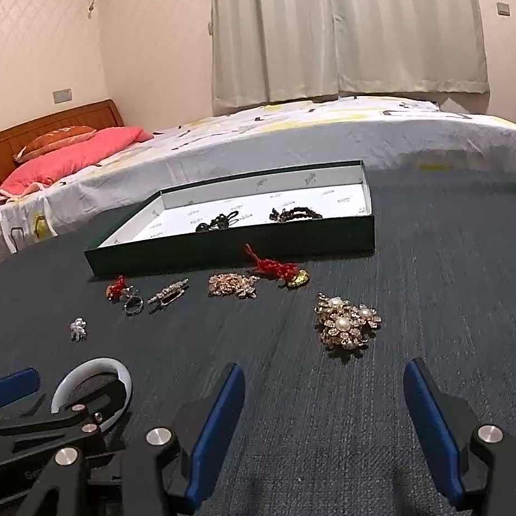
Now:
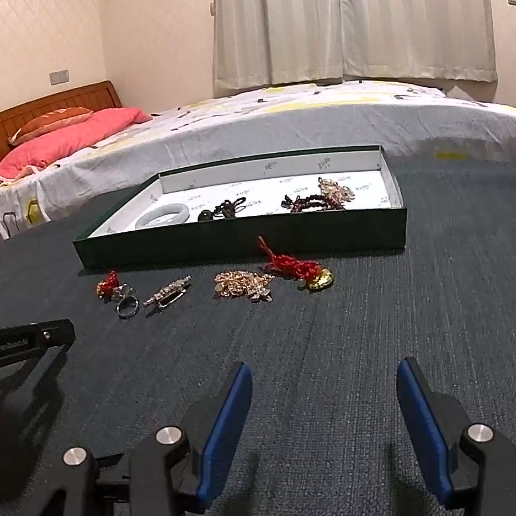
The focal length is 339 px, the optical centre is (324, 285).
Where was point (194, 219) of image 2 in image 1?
[192, 231]
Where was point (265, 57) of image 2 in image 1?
[262, 75]
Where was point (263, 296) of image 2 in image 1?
[249, 294]
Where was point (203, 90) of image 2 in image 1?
[203, 108]
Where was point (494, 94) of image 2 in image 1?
[487, 105]
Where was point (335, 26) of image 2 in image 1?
[329, 43]
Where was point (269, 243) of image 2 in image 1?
[254, 249]
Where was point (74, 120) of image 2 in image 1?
[78, 139]
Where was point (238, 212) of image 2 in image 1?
[231, 224]
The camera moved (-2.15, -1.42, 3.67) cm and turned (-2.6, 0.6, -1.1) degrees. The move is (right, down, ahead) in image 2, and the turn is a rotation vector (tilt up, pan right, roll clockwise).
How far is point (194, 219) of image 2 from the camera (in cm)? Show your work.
In image 1: (192, 231)
Lens distortion: too large to triangulate
Estimated depth ≈ 35.8 cm
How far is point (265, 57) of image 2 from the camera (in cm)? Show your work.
In image 1: (262, 75)
Lens distortion: too large to triangulate
Estimated depth ≈ 163.8 cm
